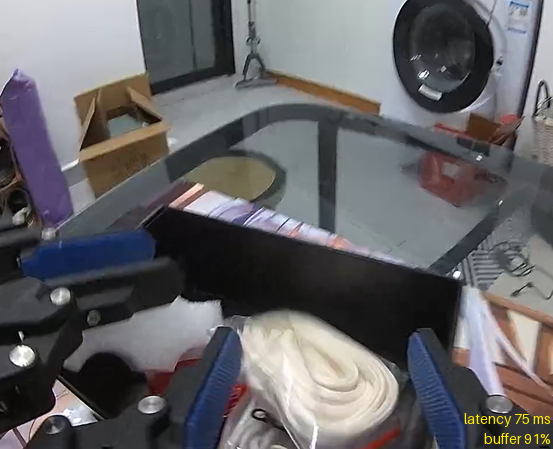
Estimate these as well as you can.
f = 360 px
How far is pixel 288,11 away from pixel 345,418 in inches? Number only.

86.3

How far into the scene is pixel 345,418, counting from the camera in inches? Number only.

4.5

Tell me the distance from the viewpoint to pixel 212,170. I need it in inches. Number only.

17.8

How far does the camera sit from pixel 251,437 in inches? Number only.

4.7

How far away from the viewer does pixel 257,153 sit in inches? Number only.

19.1

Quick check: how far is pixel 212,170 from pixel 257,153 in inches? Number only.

2.8

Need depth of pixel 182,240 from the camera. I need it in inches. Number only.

8.6

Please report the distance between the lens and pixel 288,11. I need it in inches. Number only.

72.8

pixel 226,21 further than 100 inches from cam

nope

